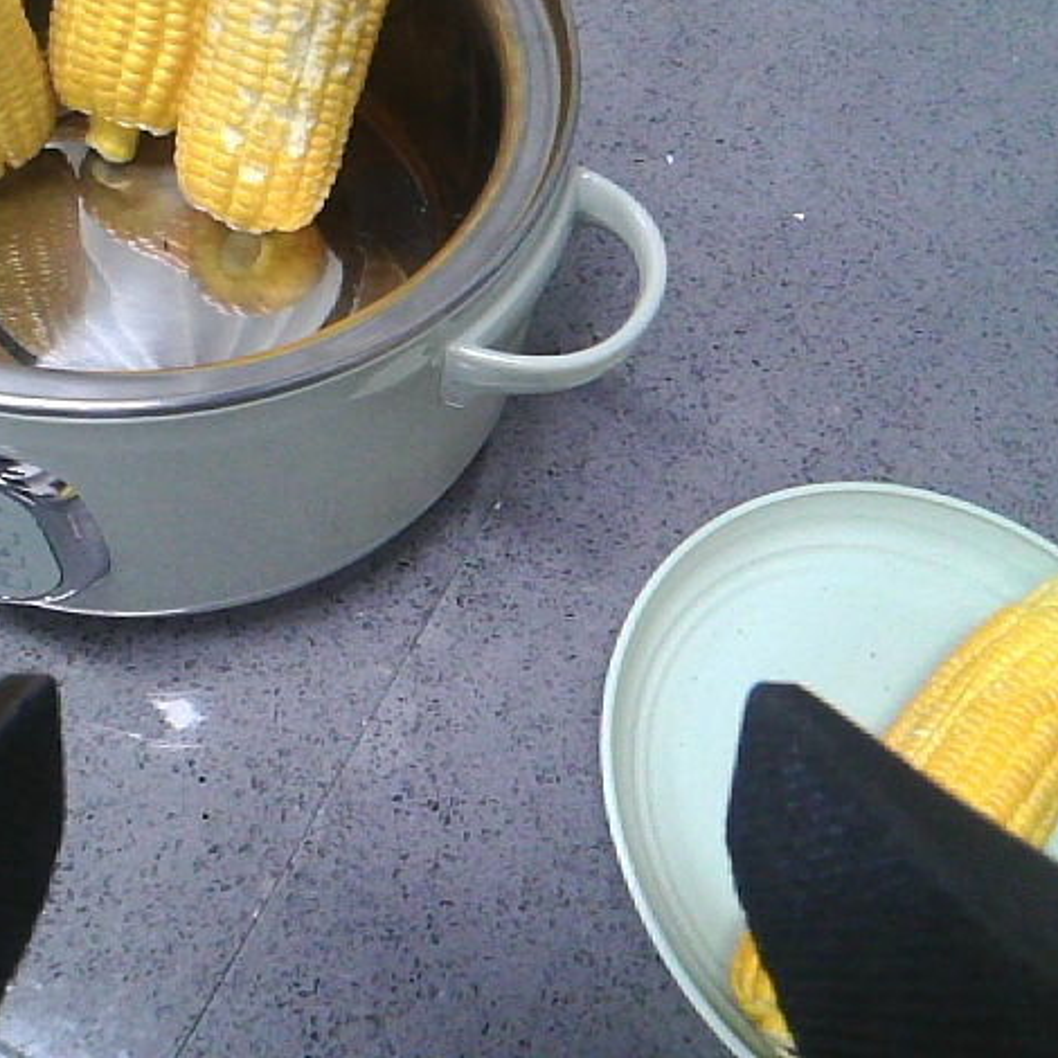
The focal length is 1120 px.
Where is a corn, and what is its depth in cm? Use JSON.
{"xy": [1002, 721], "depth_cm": 31.9}
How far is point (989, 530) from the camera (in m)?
0.38
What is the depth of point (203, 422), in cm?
24.4
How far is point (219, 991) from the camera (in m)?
0.31
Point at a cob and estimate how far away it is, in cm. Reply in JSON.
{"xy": [122, 32], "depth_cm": 32.2}
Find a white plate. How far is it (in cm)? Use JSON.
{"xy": [838, 590], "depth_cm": 37.6}
